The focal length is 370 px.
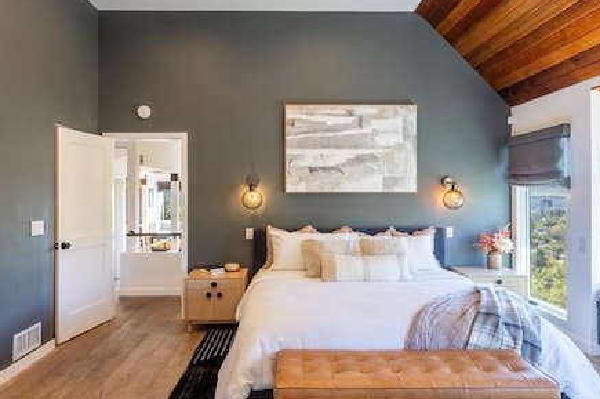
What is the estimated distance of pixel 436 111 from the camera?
14.7 feet

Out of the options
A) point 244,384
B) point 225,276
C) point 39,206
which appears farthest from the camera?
point 225,276

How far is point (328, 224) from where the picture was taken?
4446 millimetres

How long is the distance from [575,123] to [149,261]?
544cm

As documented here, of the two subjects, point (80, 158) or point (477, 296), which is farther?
point (80, 158)

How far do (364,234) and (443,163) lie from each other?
1.31 meters

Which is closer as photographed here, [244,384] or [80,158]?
[244,384]

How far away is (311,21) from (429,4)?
1.34m

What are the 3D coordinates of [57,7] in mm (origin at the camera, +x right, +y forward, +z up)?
(-2404, 3605, 1902)

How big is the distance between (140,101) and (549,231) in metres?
4.92

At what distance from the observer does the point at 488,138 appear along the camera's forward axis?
454 cm

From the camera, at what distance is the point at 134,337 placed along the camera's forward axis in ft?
12.4

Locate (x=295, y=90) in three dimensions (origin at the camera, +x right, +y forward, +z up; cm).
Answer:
(-5, 442, 131)

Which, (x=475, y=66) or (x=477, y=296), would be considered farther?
(x=475, y=66)

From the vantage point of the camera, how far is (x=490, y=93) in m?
4.54

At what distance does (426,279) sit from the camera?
134 inches

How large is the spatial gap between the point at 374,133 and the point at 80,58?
3.41 meters

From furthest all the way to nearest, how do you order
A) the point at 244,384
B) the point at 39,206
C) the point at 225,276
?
the point at 225,276 > the point at 39,206 > the point at 244,384

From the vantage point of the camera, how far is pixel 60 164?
11.8 ft

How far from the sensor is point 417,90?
4478mm

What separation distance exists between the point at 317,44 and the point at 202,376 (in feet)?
12.1

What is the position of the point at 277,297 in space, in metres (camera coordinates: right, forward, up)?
(-0.17, 2.80, -0.73)

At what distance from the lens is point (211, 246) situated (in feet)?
14.5
